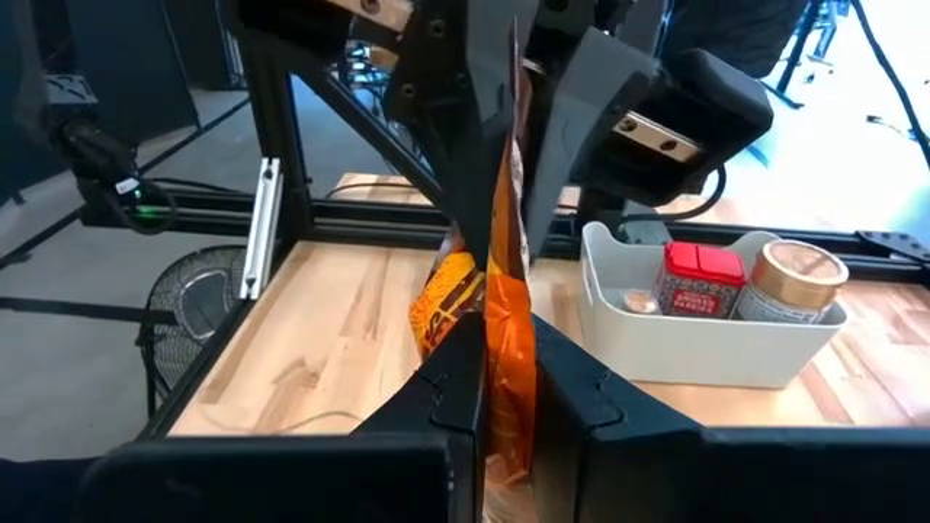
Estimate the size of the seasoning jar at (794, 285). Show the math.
True size ≈ 6.8 cm
Opposite edges: (779, 322), (812, 245)
Size in pixels = sqrt((812 - 779)^2 + (322 - 245)^2) = 84 px
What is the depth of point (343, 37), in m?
0.162
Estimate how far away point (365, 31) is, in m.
0.157
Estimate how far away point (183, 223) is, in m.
0.583
